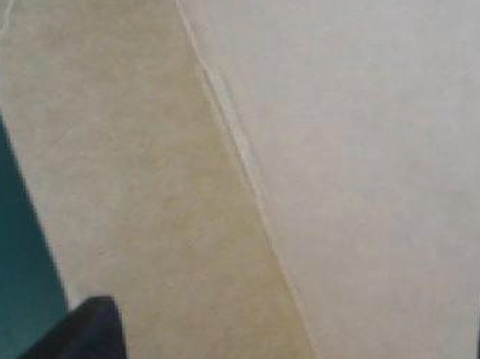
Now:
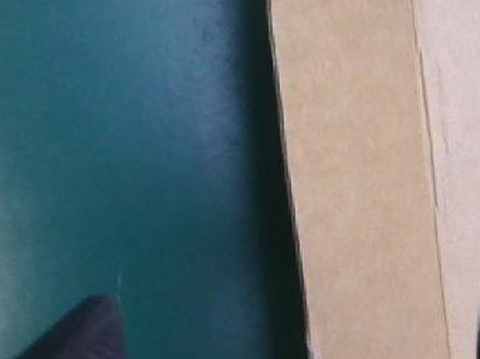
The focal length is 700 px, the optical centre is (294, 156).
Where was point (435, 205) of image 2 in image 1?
[252, 191]
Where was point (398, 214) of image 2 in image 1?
[193, 203]
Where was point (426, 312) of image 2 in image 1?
[254, 283]
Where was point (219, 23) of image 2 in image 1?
hidden
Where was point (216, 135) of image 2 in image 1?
hidden
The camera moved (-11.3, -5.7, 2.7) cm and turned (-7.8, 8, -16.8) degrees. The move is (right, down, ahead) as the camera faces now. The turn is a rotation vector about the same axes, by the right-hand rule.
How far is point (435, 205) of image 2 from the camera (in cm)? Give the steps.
Same point in image 1: (252, 191)
Lens distortion: small
Corrected for the turn = (252, 191) rotated by (7.8, -8, 16.8) degrees = (159, 68)
Disparity in x = 159 - 435 = -276 px
Pixels from centre = 159 - 294 = -135 px
Depth = (focal length * move right - pixels from centre * move ahead) / disparity = (700 * (-11.3) - (-135) * 2.7) / (-276) = (-7910 - (-364.5)) / (-276) = -7545.5 / (-276) = 27.3 cm
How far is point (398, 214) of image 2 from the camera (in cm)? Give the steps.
Same point in image 1: (193, 203)
Lens distortion: small
Corrected for the turn = (193, 203) rotated by (7.8, -8, 16.8) degrees = (96, 62)
Disparity in x = 96 - 398 = -302 px
Pixels from centre = 96 - 294 = -198 px
Depth = (focal length * move right - pixels from centre * move ahead) / disparity = (700 * (-11.3) - (-198) * 2.7) / (-302) = (-7910 - (-534.6)) / (-302) = -7375.4 / (-302) = 24.4 cm
